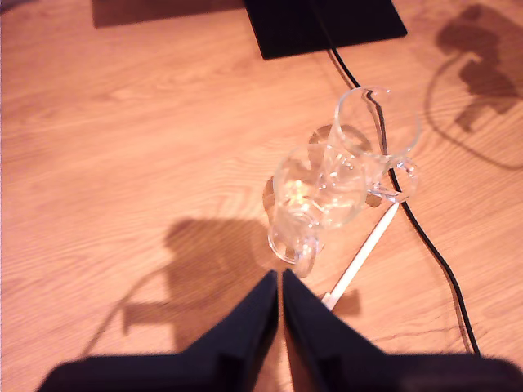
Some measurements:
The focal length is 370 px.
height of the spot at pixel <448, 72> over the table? 0 mm
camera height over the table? 331 mm
